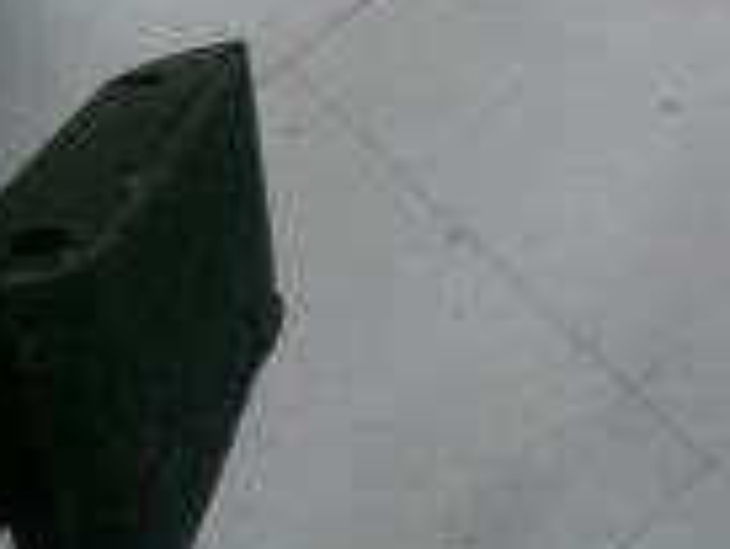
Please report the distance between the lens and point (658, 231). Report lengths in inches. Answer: 6.7 in
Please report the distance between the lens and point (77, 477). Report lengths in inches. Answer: 3.3 in
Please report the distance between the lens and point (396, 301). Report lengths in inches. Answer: 6.8 in
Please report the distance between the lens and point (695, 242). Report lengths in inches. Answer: 6.6 in
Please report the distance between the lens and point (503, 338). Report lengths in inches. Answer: 6.6 in
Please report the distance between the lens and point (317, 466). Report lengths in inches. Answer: 6.5 in
